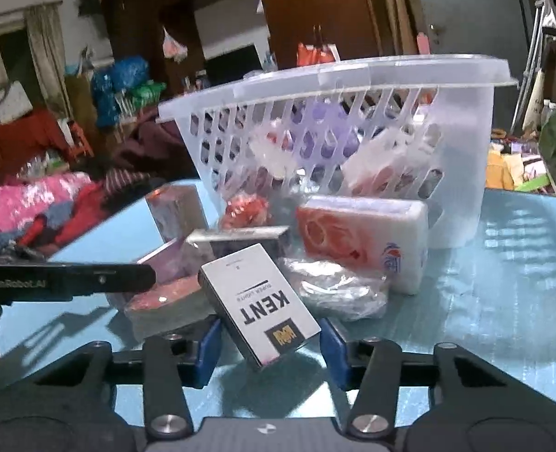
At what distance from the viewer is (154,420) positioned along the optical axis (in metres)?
0.053

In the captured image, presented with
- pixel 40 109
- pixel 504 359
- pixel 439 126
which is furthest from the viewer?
pixel 40 109

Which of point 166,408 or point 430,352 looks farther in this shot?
point 430,352

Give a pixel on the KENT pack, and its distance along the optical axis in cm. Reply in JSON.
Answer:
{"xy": [260, 305], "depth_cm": 13.0}

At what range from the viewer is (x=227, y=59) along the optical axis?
2876 mm

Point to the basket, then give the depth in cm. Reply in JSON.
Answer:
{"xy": [368, 118], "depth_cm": 19.9}

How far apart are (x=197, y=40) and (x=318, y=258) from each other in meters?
3.575

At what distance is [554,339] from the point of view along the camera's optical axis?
128mm

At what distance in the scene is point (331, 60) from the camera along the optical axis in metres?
2.140

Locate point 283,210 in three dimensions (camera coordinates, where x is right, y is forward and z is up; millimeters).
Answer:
(4, 273, 12)

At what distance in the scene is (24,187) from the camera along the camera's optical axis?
1.299 meters

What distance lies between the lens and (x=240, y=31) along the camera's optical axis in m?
2.856

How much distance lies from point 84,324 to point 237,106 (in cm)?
20.3

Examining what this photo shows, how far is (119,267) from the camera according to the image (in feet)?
0.607

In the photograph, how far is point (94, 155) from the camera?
10.613 ft

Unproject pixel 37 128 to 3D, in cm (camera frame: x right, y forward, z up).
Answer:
(-222.5, 252.8, 93.4)

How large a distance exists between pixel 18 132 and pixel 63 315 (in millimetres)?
3080

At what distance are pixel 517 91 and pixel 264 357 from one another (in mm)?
2647

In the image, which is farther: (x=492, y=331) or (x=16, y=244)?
(x=16, y=244)
